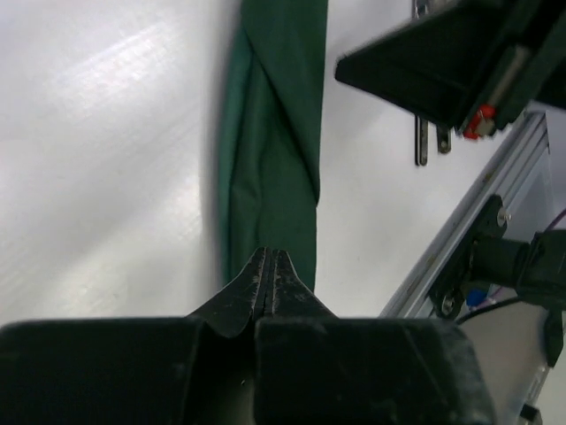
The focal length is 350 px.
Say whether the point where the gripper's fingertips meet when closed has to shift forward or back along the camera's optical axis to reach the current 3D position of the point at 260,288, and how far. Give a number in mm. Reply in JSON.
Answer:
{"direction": "back", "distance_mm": 52}

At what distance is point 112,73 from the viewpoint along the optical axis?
0.190 metres

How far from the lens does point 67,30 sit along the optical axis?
0.576 feet

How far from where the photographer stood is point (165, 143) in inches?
8.37

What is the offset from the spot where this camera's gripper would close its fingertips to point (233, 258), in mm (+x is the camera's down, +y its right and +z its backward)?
(11, -30, -85)

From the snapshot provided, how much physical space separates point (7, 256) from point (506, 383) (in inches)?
30.14

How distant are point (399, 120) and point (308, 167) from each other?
0.147 m

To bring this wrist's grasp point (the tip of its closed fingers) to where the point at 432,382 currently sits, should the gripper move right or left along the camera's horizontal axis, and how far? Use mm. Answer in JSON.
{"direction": "right", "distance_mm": 19}

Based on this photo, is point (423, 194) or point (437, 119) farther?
point (423, 194)

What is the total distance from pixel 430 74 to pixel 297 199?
118mm

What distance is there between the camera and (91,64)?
0.183 m

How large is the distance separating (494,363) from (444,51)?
58.9cm

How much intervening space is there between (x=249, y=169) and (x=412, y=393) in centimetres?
20.4

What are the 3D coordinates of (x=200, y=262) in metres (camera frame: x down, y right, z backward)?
(0.031, -0.058, -0.237)

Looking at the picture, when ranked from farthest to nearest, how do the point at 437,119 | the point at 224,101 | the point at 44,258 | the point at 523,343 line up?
1. the point at 523,343
2. the point at 224,101
3. the point at 437,119
4. the point at 44,258

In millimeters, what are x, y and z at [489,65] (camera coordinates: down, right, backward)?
(-78, 104, -175)

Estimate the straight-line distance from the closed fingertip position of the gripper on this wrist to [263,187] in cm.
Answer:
9.6

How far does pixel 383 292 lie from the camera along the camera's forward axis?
1.218 feet

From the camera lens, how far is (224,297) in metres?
0.091

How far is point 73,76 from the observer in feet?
0.589

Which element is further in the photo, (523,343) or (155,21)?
(523,343)

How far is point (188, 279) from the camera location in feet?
0.764

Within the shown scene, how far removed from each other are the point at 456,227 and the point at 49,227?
17.34 inches

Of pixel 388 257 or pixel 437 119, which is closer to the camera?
pixel 437 119

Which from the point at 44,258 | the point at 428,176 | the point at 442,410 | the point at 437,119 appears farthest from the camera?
the point at 428,176

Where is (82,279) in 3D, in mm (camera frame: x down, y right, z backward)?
(35, -115, -194)

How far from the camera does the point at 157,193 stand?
213 millimetres
